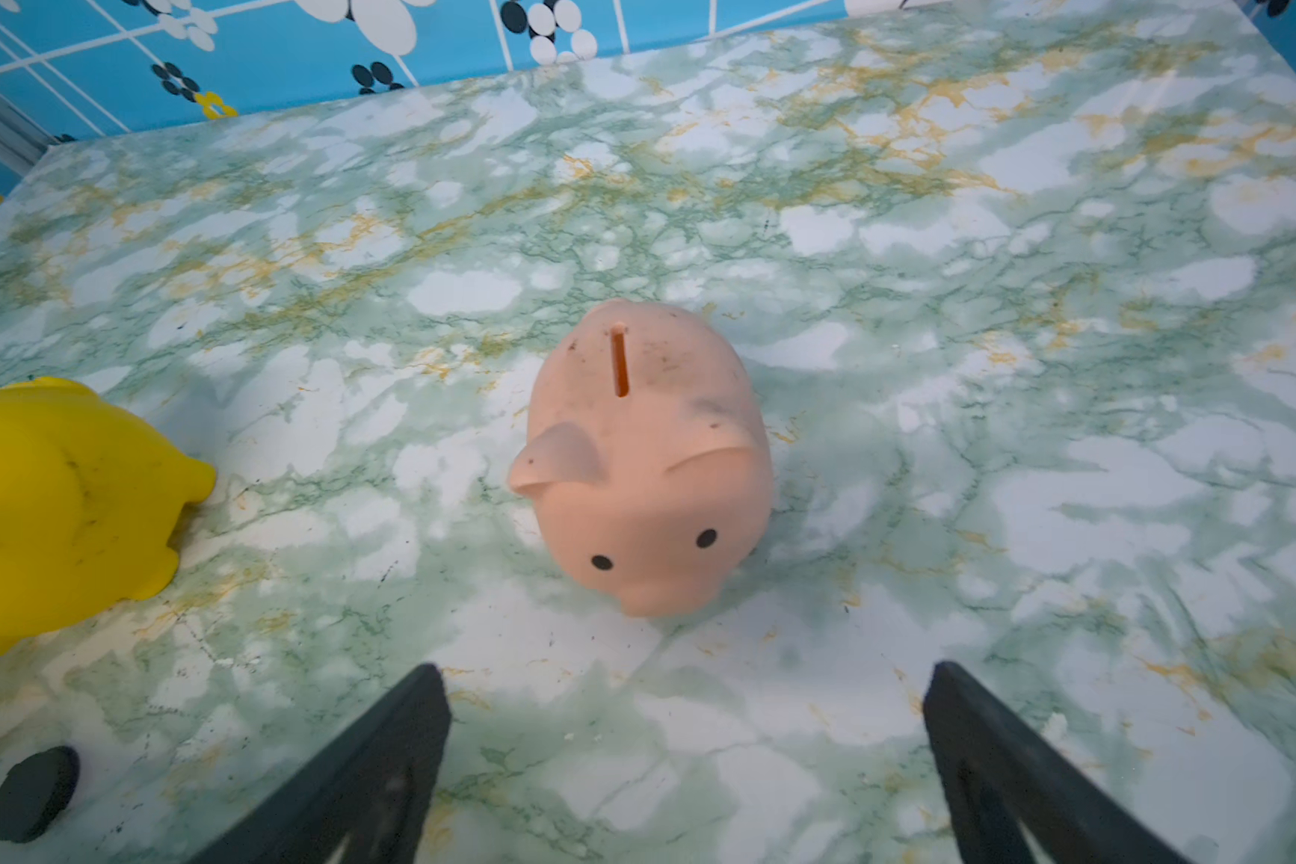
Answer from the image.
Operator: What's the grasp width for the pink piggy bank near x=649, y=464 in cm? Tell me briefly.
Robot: The breadth of the pink piggy bank near x=649, y=464 is about 10.3 centimetres.
